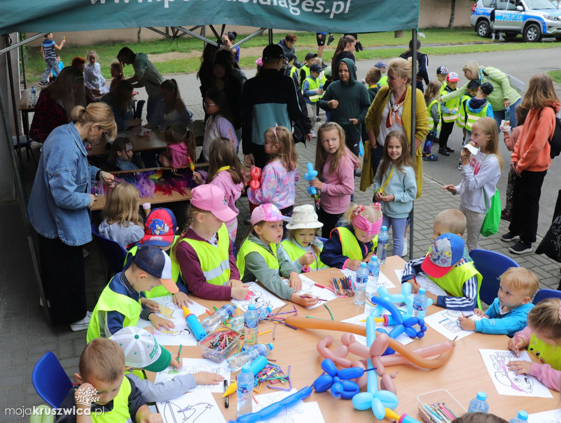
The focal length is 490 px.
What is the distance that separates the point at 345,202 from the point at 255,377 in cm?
278

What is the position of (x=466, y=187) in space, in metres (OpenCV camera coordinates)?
(1.95, -0.25, 5.18)

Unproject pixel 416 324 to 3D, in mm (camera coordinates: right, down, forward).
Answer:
(851, 712, 3094)

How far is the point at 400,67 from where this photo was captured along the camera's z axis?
533 cm

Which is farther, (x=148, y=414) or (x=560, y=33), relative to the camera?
(x=560, y=33)

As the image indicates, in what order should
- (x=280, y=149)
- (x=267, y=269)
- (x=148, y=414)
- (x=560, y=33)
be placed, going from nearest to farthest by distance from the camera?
(x=148, y=414), (x=267, y=269), (x=280, y=149), (x=560, y=33)

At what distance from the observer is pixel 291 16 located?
430 cm

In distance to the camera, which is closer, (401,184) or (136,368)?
(136,368)

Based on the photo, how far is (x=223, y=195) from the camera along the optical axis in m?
3.66

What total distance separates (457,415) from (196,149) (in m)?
7.54

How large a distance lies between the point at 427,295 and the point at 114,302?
6.93 ft

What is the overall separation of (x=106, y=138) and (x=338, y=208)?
3.85 metres

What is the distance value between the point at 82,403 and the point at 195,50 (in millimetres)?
20023

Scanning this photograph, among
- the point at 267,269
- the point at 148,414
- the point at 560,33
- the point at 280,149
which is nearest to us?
the point at 148,414

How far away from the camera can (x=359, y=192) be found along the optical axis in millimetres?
7625

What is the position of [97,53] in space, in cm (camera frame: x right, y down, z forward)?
(-704, -610, 1898)

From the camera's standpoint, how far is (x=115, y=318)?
112 inches

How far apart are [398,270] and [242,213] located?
11.3 feet

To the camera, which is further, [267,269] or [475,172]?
[475,172]

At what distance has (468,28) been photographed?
1109 inches

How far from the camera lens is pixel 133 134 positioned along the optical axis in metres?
7.25

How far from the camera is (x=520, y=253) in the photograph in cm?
585

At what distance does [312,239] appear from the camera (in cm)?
412
